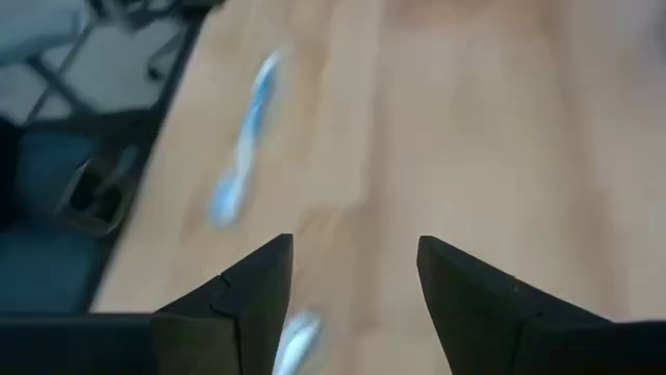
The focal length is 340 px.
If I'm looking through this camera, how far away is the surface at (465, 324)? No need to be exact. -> approx. 3 in
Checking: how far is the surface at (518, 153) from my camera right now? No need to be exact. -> approx. 9 in
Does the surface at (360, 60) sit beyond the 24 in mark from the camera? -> no
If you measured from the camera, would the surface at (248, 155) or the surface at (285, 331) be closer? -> the surface at (285, 331)
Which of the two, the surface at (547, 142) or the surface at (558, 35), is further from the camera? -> the surface at (558, 35)
